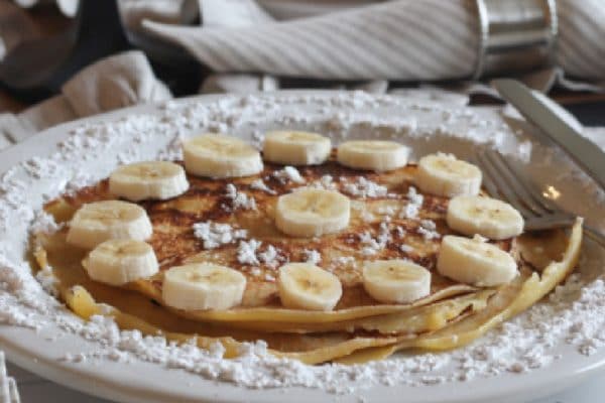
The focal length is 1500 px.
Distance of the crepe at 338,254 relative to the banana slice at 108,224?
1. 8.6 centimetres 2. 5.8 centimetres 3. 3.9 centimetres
1
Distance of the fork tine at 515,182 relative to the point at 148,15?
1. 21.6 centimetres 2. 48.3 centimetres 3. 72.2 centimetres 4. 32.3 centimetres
4
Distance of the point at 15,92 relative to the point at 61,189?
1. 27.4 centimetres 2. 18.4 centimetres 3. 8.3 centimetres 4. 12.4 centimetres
1
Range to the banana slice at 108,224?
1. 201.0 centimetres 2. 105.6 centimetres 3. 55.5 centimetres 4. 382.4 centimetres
3
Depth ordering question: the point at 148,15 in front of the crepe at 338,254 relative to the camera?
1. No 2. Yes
1
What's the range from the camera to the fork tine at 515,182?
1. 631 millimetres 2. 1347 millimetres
1
